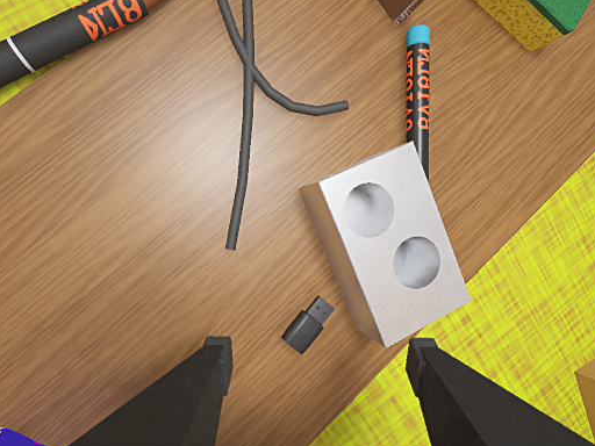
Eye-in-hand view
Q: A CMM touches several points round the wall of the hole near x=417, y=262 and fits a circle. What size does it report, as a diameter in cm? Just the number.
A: 2.7
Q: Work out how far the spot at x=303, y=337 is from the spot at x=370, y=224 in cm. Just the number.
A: 7.3
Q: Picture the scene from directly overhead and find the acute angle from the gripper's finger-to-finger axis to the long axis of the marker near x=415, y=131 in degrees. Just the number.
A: 89
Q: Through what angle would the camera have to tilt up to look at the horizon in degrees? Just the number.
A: 75
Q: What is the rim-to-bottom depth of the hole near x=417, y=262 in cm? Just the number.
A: 3.5
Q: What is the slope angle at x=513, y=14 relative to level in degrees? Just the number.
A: 90
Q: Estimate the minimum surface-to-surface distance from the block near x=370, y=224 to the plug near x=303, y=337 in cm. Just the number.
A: 0.9
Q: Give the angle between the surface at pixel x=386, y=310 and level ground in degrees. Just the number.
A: 0
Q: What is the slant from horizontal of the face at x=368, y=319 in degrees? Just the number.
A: 89
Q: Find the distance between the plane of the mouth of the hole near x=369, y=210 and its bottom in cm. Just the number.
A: 2.6
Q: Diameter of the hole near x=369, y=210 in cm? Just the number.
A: 2.7
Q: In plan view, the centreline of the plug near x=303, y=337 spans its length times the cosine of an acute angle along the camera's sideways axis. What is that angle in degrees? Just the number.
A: 49
